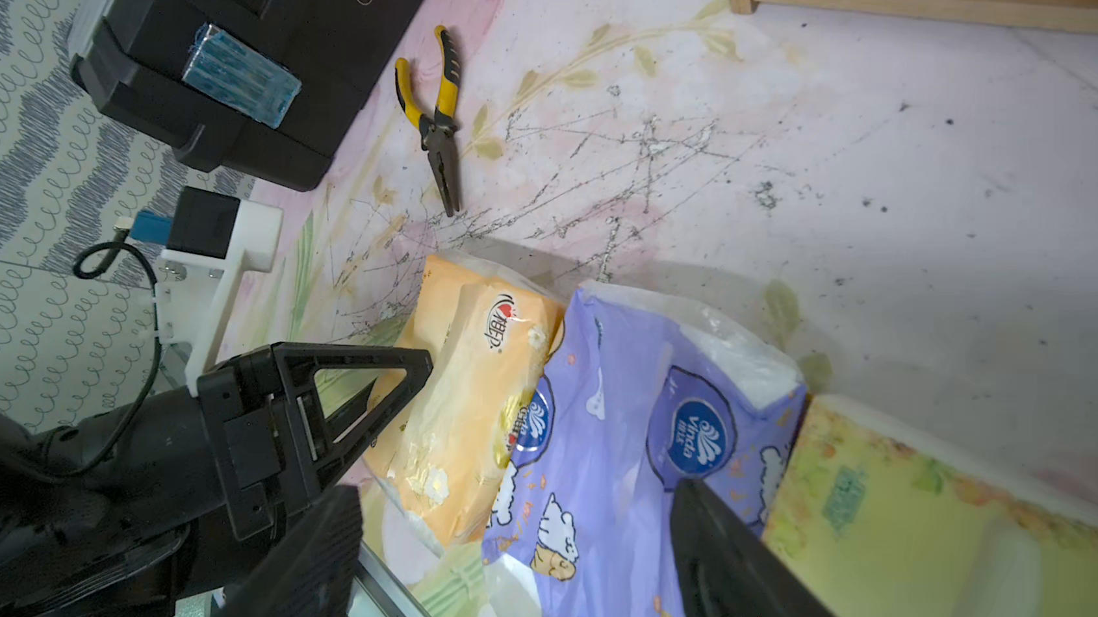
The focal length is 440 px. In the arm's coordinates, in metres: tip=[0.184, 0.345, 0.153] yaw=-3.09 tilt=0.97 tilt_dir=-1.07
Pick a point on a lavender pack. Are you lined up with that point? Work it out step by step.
Lavender pack: pixel (622, 449)
Spot straight below the gripper: (645, 478)
Gap right in the image ≈ -0.009 m
Gap up in the image ≈ 0.009 m
Image right, in the arm's axes = (cos(yaw), sin(yaw)) = (cos(-3.09), sin(-3.09)) = (-0.999, -0.052)
Image up, in the arm's axes = (-sin(yaw), cos(yaw)) = (0.052, -0.999)
Move = gap right · image right + gap up · image up = -0.009 · (-0.999, -0.052) + 0.009 · (0.052, -0.999) = (0.009, -0.009) m
Goal = tip + move = (0.184, 0.345) + (0.009, -0.009) = (0.193, 0.336) m
Length of the move = √(0.009² + (-0.009)²) = 0.013 m
Lined up (within 0.02 m)? 0.013 < 0.02, so yes
